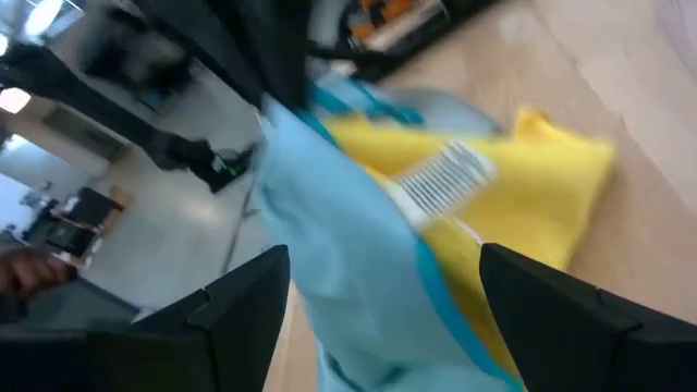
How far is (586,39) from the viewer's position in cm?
35.8

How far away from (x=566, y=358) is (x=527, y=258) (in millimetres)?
28

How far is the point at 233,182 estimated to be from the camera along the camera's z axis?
79.8cm

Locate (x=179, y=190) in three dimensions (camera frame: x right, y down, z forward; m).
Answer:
(-1.976, -0.093, 4.056)

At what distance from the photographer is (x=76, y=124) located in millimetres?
4901

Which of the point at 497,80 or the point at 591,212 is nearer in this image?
the point at 591,212

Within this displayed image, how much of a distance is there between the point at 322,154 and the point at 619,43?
1.153 ft

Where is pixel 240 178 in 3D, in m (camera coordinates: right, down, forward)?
(-0.245, -0.045, 0.786)

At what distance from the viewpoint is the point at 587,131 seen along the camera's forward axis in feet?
0.993

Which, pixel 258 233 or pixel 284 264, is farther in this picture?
pixel 258 233

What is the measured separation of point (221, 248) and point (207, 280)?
244mm

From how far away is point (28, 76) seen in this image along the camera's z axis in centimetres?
56.7

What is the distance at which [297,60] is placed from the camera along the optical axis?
0.152 m

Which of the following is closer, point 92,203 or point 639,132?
point 639,132

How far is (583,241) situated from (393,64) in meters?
0.419

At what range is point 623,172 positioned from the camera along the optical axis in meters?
0.265

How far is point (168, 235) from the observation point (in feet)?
11.331

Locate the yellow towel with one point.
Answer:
[545, 179]
